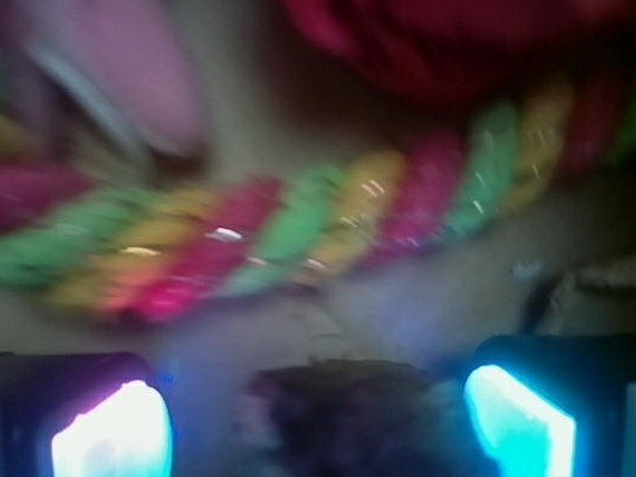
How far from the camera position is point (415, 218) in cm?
5.8

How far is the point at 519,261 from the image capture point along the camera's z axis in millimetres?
74

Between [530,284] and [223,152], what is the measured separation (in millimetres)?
61

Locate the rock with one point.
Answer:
[349, 431]

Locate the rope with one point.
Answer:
(266, 235)

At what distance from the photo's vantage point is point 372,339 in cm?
7.1

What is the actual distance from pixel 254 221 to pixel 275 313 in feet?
0.070

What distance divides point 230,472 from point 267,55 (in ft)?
0.240

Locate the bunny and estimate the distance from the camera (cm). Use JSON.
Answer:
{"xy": [128, 61], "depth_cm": 5.1}

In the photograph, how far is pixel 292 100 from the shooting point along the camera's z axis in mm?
69

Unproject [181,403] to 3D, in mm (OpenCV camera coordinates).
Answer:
(-23, 28, 65)

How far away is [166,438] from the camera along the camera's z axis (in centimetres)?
6.4

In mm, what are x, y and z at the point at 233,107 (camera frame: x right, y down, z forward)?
(-15, -23, 67)

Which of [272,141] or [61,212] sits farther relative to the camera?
[272,141]

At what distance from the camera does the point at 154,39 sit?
0.053 meters

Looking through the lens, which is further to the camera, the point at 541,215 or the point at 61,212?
the point at 541,215

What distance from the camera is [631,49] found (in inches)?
2.52

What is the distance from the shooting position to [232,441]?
6.6 centimetres

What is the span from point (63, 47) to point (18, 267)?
0.097 ft

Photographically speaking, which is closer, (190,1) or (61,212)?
(61,212)
